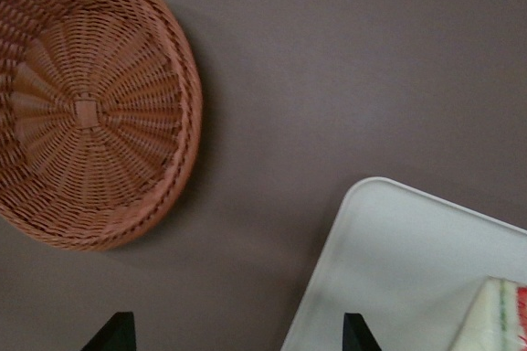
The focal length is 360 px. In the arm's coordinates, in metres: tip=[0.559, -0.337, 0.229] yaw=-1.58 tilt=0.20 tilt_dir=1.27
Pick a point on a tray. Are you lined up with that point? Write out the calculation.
Tray: pixel (384, 263)
Going straight down, the gripper lands at: (295, 230)
Error right in the image ≈ 0.093 m
Error up in the image ≈ -0.032 m
Image right, in the arm's axes = (cos(yaw), sin(yaw)) = (cos(-1.58), sin(-1.58)) = (-0.009, -1.000)
Image up, in the arm's axes = (-sin(yaw), cos(yaw)) = (1.000, -0.009)
Move = error right × image right + error up × image up = 0.093 × (-0.009, -1.000) + (-0.032) × (1.000, -0.009) = (-0.033, -0.093) m
Goal = tip + move = (0.559, -0.337) + (-0.033, -0.093) = (0.526, -0.430) m
Length of the move = √((-0.033)² + (-0.093)²) = 0.099 m
Lined up (within 0.02 m)? 0.099 ≥ 0.02, so no
